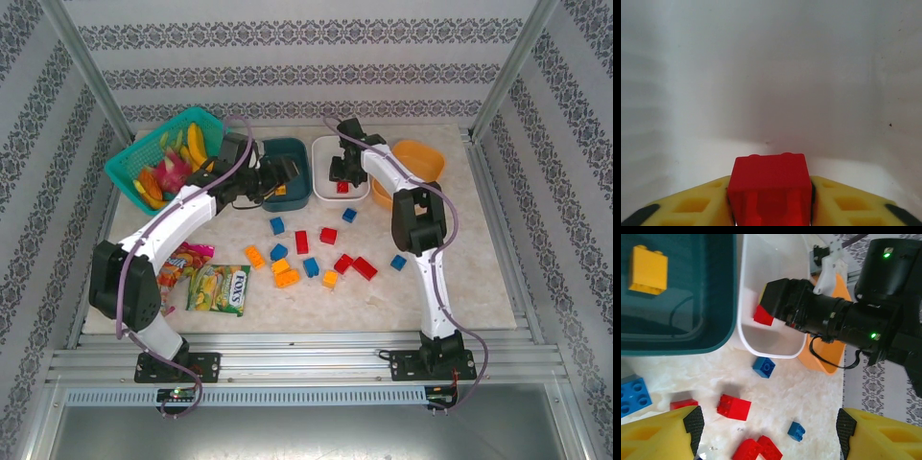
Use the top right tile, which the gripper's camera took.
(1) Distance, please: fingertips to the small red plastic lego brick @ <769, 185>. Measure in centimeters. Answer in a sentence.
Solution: I estimate 2.3 cm.
